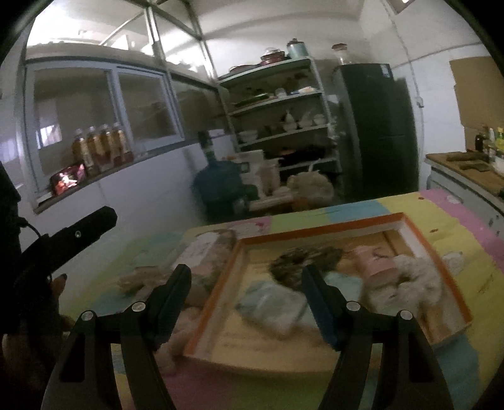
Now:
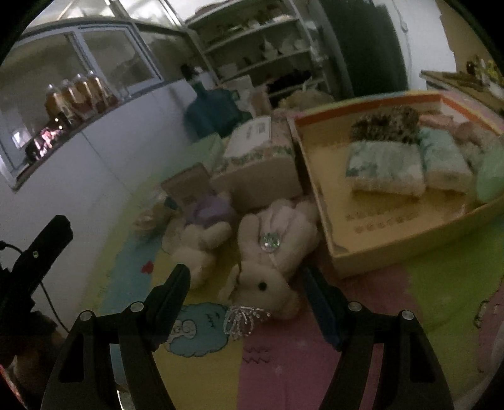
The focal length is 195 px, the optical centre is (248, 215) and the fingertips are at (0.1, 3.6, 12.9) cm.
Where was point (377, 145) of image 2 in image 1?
[270, 288]
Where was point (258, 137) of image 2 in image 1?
[195, 258]
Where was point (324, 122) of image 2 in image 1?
[266, 243]
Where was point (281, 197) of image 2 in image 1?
[193, 306]
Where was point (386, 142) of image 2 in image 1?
[281, 286]
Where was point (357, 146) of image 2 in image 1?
[257, 285]
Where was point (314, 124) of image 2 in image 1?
[258, 244]
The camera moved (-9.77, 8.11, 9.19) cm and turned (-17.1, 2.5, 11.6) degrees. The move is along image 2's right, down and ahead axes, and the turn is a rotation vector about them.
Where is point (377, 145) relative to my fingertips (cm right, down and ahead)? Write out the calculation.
Match in image 1: (270, 288)
Lens distortion: too large to triangulate
Depth by eye: about 14.8 cm
Right of the camera: about 12.4 cm
Down from the camera: about -6.7 cm
From the fingertips = (right, down, depth) - fingertips = (12.4, -6.7, 14.8) - (0.1, 3.6, 12.9) = (12.3, -10.3, 1.9) cm
Between the fingers? no
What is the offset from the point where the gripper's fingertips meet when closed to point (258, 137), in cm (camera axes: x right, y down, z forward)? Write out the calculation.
Match in image 1: (195, 258)
Lens distortion: too large to triangulate
Depth by eye: about 19.9 cm
Right of the camera: about 1.2 cm
Down from the camera: about -8.5 cm
From the fingertips = (right, down, depth) - fingertips = (1.2, -8.5, 19.9) - (0.1, 3.6, 12.9) = (1.1, -12.1, 7.0) cm
Between the fingers? no
